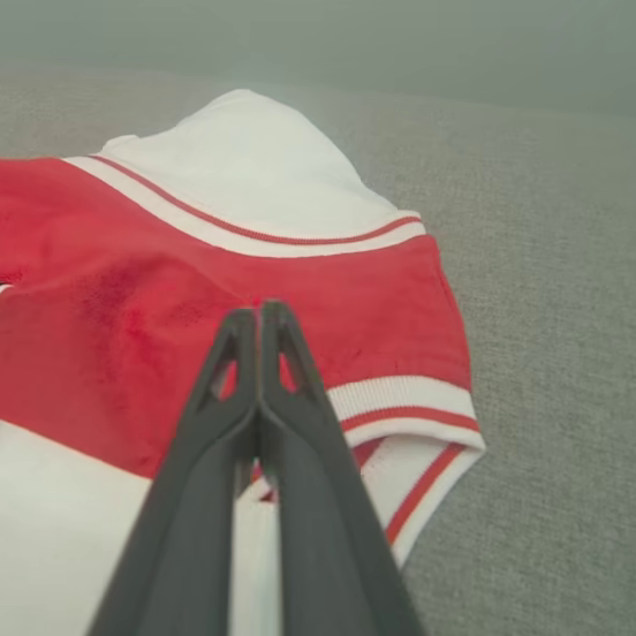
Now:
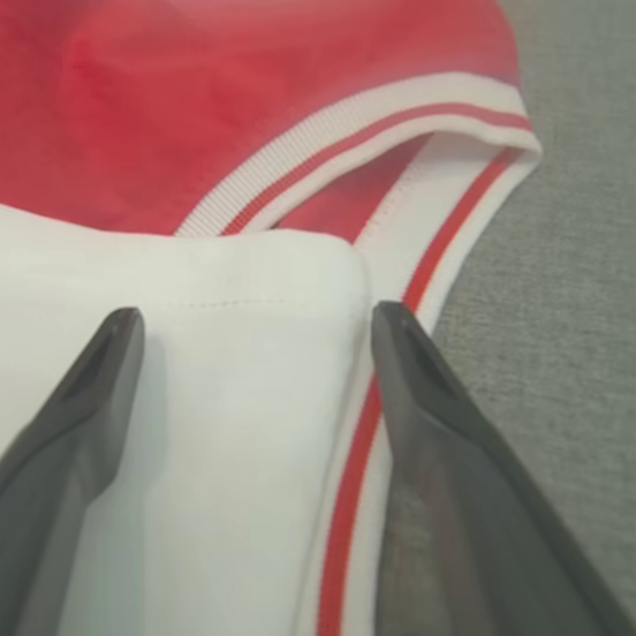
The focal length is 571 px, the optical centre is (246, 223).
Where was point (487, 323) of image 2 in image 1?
[429, 599]
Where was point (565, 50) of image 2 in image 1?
[517, 340]
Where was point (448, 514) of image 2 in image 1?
out of view
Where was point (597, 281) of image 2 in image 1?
[518, 571]
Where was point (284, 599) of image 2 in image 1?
out of view
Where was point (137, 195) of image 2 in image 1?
[165, 444]
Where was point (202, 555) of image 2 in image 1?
out of view
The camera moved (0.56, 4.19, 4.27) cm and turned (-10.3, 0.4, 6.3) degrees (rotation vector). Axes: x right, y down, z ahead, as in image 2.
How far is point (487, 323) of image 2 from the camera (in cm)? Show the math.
In image 1: (429, 599)
Lens distortion: too large to triangulate
Estimated depth ≈ 11.1 cm
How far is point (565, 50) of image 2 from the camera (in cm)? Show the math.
In image 1: (517, 340)
Lens distortion: small
With the camera's turn undone = (517, 340) rotated by (10.3, -0.4, -6.3) degrees = (513, 206)
Disparity in y = 206 − 50 = 156 px
Pixels from centre = 206 − 223 = -17 px
Depth = (focal length × move down − pixels from centre × move ahead) / disparity = (571 × 4.19 − (-17) × 4.27) / 156 = (2392.49 − (-72.59)) / 156 = 2465.08 / 156 = 15.8 cm
